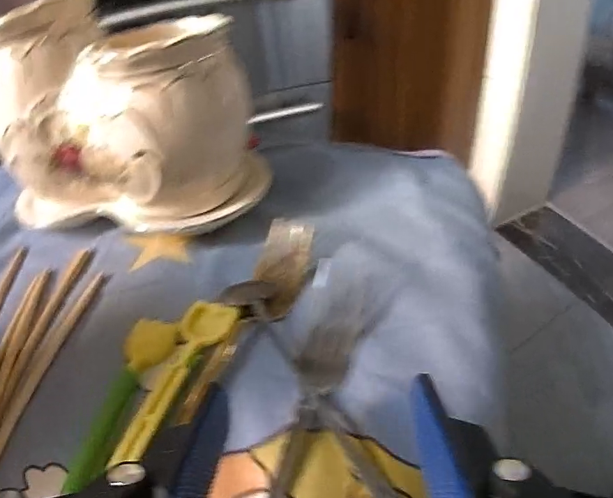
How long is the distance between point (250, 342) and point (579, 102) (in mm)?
2748

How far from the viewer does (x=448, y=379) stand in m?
0.167

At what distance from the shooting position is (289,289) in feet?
0.699

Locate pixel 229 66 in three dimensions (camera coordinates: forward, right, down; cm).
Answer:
(20.9, -4.0, -9.6)

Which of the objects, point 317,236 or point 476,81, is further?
point 476,81

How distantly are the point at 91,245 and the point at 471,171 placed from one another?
104.7 centimetres

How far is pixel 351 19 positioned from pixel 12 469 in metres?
0.786

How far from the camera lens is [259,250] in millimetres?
238

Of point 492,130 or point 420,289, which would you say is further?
point 492,130

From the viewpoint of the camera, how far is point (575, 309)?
0.866 m

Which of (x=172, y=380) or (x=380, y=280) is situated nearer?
(x=172, y=380)

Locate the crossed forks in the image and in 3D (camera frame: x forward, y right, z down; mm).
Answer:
[321,382], at (170, 6, 54)

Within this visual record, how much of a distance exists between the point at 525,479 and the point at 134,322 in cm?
18.5

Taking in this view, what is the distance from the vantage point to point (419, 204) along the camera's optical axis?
259mm

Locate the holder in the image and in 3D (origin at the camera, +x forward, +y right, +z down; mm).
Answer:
[125, 130], at (189, -87, -58)

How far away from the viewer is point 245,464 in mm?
143

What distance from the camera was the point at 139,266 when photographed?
9.17 inches

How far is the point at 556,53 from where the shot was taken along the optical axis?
84.7 cm

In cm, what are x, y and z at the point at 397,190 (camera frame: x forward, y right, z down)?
(27.1, 5.8, -3.8)
